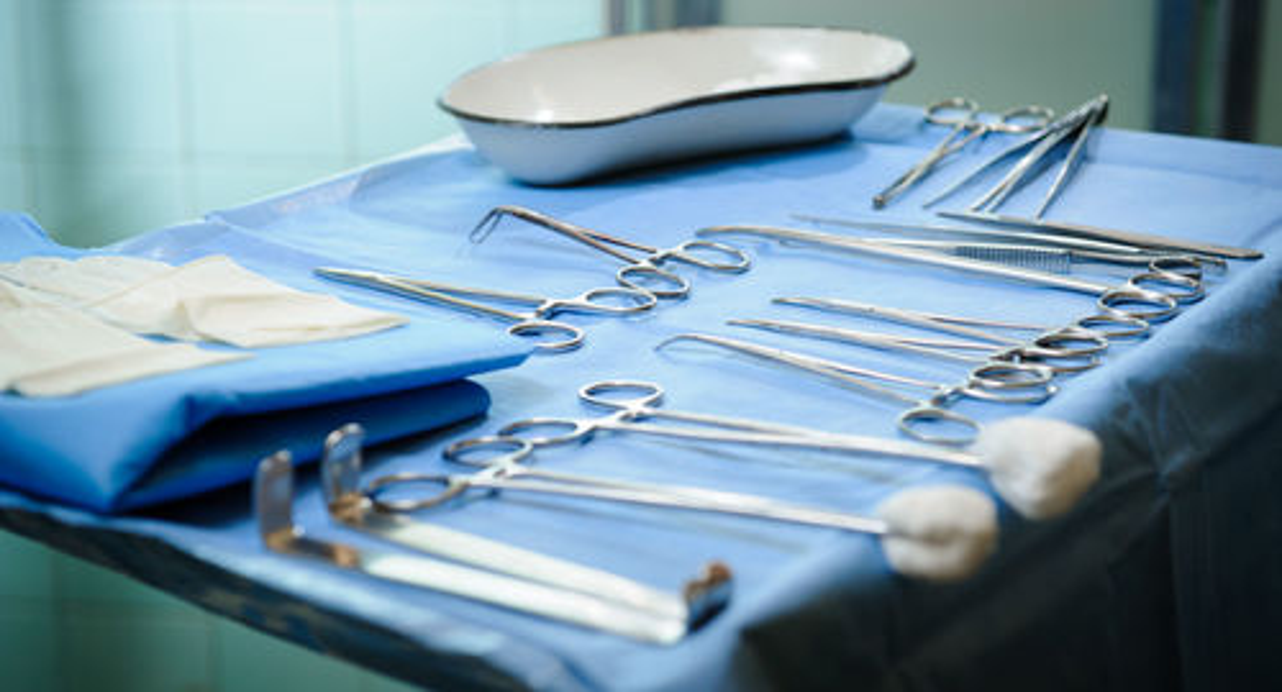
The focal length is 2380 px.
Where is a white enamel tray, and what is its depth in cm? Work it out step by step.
Location: (667, 98)
Opposite edges: (452, 114), (908, 67)
Size in the image = sqrt((908 - 452)**2 + (114 - 67)**2) = 458 px
True size ~ 25.0 cm
Distance from the camera = focal length * true size / size in the image = 2380 * 25.0 / 458 = 129.9 cm
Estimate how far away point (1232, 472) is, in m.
0.95
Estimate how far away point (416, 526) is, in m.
0.78
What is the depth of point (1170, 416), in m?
0.91
